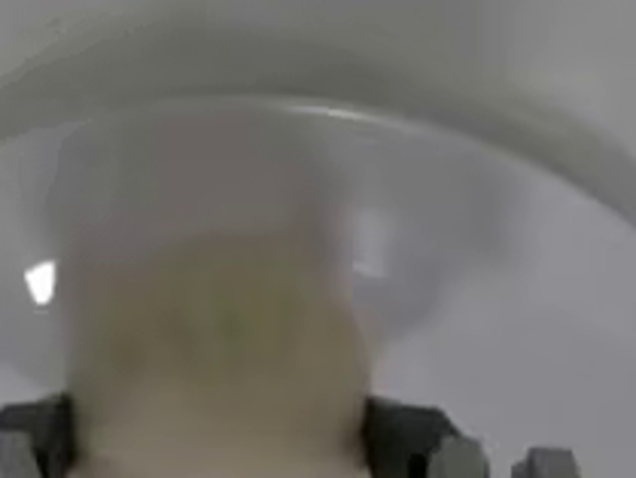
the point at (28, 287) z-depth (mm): 229
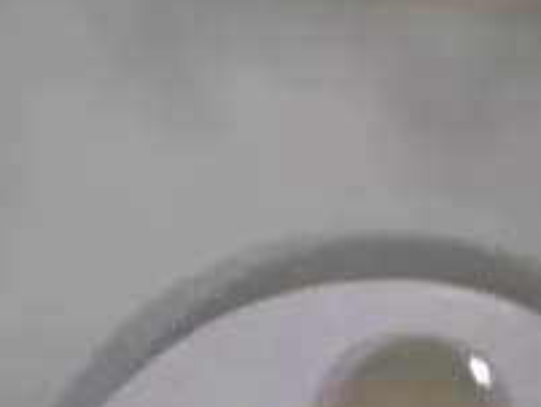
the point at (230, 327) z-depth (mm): 365
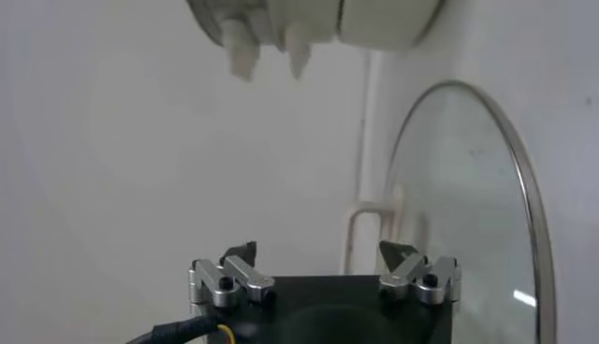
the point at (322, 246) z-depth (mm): 709
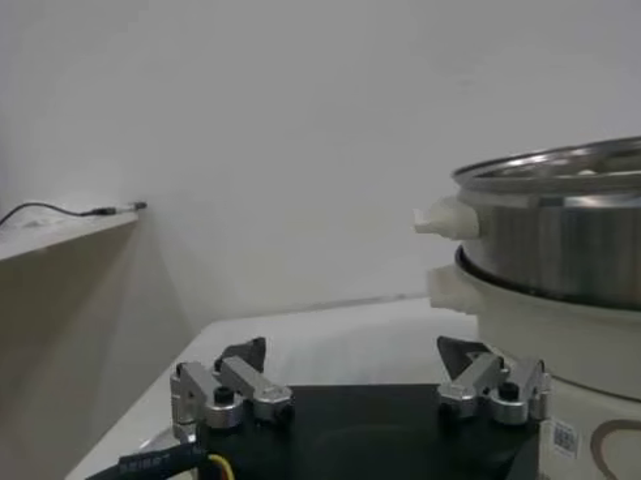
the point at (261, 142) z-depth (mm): 710
